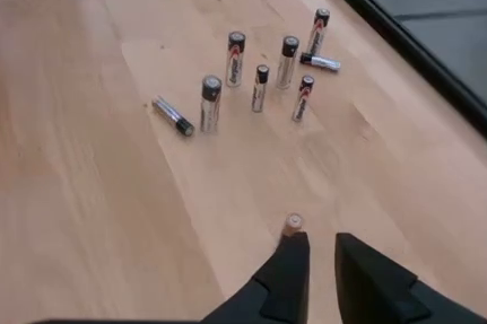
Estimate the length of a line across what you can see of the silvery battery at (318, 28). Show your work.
True size ≈ 4.4 cm
Edge pixels: (312, 53), (324, 9)
Apparent size = sqrt((324 - 312)^2 + (53 - 9)^2) = 46 px
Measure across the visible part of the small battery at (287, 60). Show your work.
True size ≈ 5.0 cm
Edge pixels: (283, 89), (291, 36)
Apparent size = sqrt((291 - 283)^2 + (89 - 36)^2) = 54 px
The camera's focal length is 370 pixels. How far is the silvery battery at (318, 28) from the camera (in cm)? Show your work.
Distance from the camera = focal length * true size / apparent size = 370 * 4.4 / 46 = 35.4 cm
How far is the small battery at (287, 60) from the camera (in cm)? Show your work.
Distance from the camera = focal length * true size / apparent size = 370 * 5.0 / 54 = 34.3 cm
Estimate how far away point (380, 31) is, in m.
0.454
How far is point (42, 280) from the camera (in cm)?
20.6
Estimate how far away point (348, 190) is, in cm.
29.3
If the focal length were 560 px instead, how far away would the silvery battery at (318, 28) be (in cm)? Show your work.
Distance from the camera = focal length * true size / apparent size = 560 * 4.4 / 46 = 53.6 cm
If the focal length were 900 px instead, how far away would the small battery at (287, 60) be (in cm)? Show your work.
Distance from the camera = focal length * true size / apparent size = 900 * 5.0 / 54 = 83.3 cm
